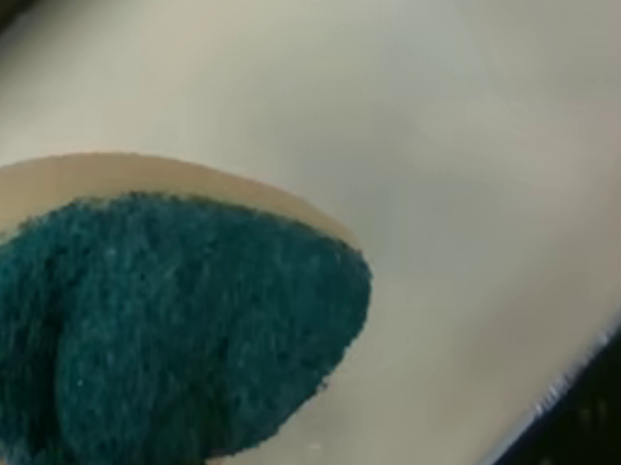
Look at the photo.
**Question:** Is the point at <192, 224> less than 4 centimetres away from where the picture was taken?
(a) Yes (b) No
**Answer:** (b)

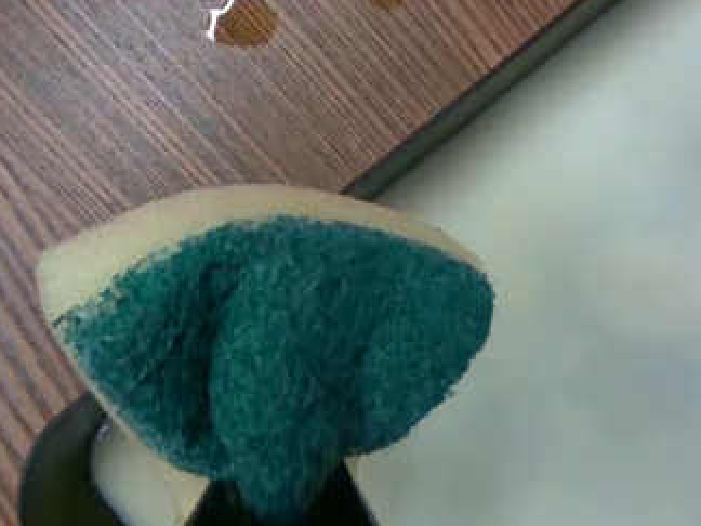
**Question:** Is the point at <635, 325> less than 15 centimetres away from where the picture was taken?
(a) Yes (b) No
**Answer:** (b)

